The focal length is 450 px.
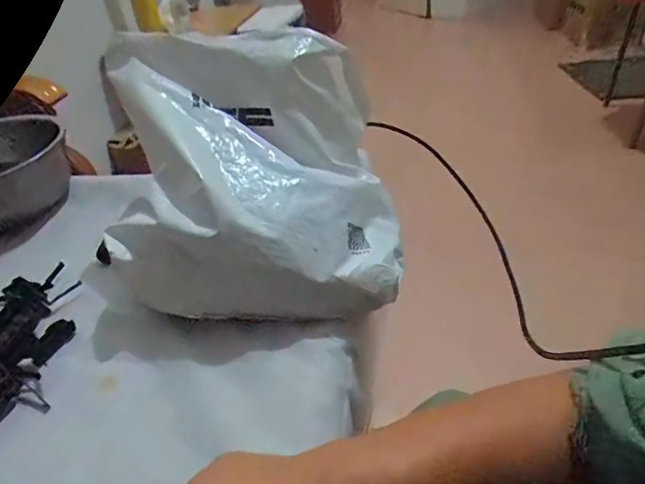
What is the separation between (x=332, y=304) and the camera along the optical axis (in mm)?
419

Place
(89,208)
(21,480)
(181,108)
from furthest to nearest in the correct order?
(89,208) > (181,108) > (21,480)

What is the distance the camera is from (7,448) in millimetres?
359

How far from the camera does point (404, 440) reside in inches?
11.25

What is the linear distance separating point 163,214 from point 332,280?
162 mm

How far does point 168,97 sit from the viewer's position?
45.1 cm

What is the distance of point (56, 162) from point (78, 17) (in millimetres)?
1452

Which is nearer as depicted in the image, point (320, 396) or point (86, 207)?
point (320, 396)

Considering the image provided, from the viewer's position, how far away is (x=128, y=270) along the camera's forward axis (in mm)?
418

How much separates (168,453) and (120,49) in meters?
0.396

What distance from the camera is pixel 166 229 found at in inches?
15.72

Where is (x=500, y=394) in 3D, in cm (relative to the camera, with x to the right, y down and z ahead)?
(12.4, 10.6, 31.4)

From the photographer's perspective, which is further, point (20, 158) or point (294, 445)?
point (20, 158)

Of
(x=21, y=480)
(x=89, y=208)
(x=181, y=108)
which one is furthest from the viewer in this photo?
(x=89, y=208)

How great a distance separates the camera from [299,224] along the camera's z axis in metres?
0.409

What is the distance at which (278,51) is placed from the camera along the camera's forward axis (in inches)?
18.60

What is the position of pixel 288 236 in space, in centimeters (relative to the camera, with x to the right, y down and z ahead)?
(-3.0, -0.5, 40.1)

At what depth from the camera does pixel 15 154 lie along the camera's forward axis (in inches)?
25.11

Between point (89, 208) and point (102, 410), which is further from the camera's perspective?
point (89, 208)

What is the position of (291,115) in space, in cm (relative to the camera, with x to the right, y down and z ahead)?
(-3.2, -13.2, 47.1)

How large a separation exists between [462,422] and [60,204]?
2.050 feet

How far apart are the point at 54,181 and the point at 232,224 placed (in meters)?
0.423

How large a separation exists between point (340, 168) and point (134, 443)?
1.049ft
